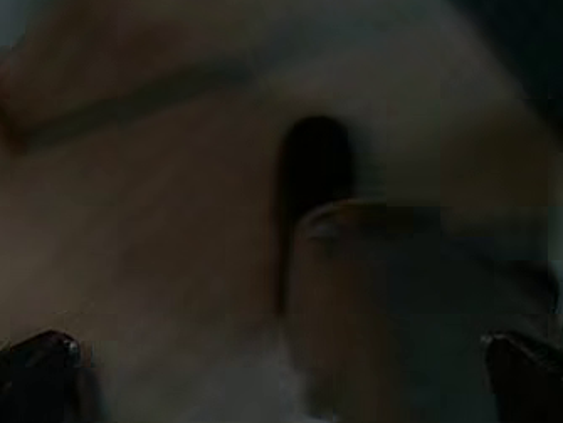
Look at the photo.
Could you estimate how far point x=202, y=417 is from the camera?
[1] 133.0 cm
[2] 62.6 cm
2
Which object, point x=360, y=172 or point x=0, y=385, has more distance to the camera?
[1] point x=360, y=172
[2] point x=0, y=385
1
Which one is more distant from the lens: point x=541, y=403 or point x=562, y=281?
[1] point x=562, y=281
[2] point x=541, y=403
1
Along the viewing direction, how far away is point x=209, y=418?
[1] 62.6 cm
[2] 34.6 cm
1
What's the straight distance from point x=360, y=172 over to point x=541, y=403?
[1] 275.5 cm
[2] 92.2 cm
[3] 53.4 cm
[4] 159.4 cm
3
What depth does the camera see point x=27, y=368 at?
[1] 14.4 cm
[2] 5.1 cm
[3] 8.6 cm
3
